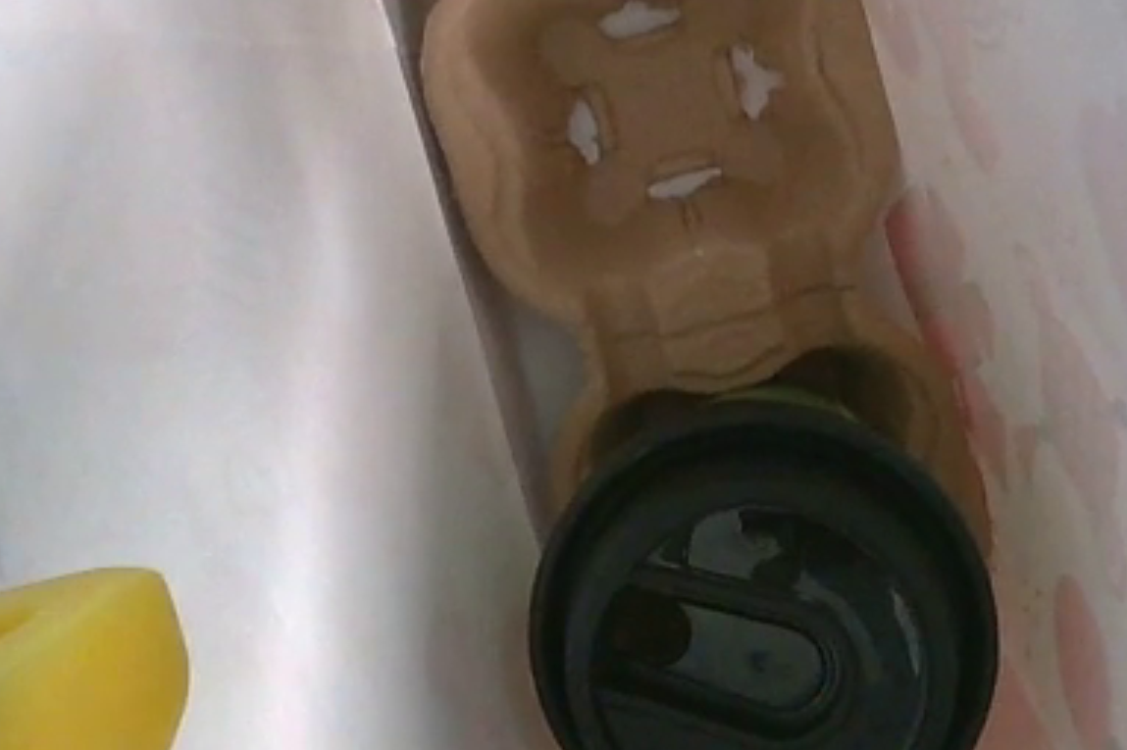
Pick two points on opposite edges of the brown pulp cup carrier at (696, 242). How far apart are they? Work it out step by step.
Real size ≈ 9.6 cm
Edges: (510, 289), (890, 195)
Apparent size = √((890 − 510)² + (289 − 195)²) = 391 px
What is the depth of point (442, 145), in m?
0.282
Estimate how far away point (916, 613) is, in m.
0.203
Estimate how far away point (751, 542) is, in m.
0.208
